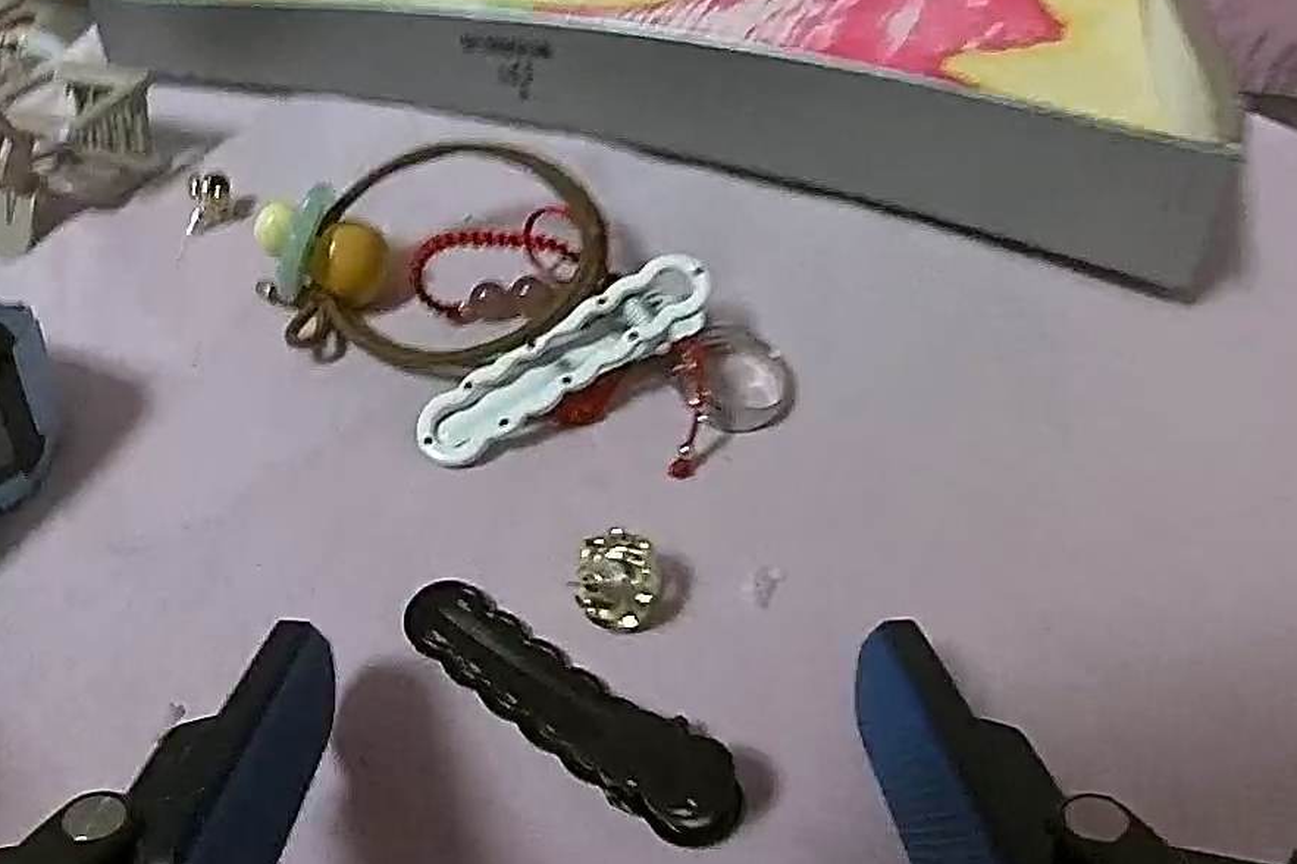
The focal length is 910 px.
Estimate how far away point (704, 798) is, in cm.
10.7
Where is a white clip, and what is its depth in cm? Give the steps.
Pixel: (657, 304)
Endpoints: (418, 443), (709, 277)
Size in pixels = √((709 - 418)² + (443 - 277)²) = 335 px
True size ≈ 5.8 cm
Depth = focal length · true size / size in pixels = 910 · 5.8 / 335 = 15.8 cm
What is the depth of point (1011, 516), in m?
0.14
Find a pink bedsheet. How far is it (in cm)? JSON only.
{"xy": [1180, 497], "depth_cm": 13.6}
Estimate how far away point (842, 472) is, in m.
0.14
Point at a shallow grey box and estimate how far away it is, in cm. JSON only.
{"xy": [1114, 197], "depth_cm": 15.6}
